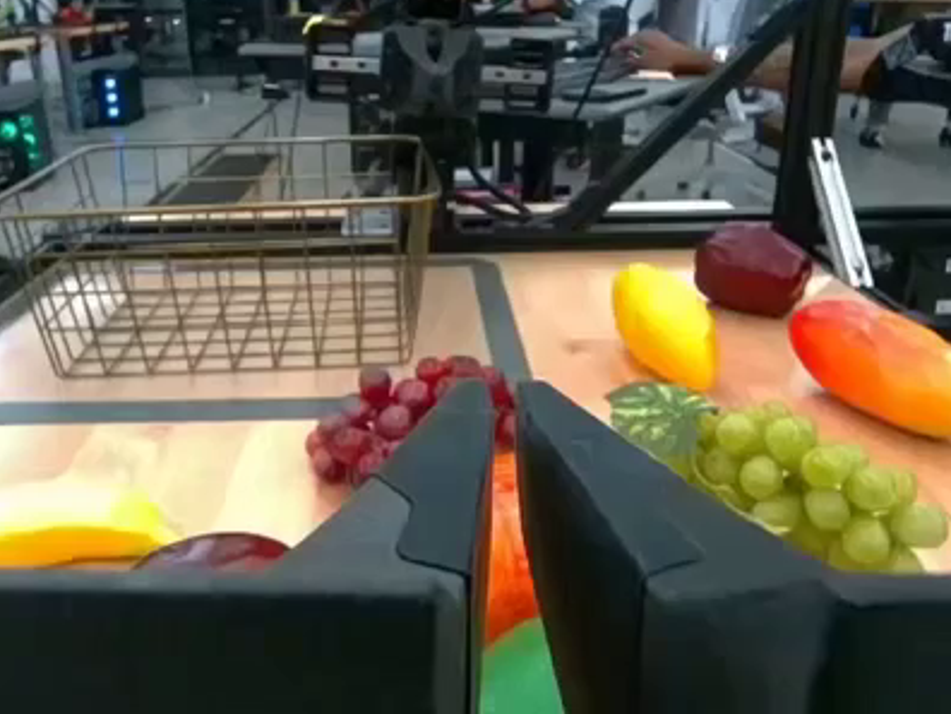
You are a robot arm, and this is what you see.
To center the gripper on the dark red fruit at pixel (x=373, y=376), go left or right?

left

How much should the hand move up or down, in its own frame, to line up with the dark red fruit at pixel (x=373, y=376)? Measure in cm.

13.1 cm down

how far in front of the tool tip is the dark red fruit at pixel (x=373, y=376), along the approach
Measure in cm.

~28.1 cm

